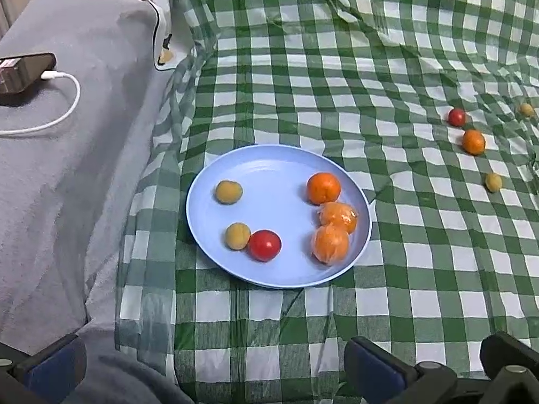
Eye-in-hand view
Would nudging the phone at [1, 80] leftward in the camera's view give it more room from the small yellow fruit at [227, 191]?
yes
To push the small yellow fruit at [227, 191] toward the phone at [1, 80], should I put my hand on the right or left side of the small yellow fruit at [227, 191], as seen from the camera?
right
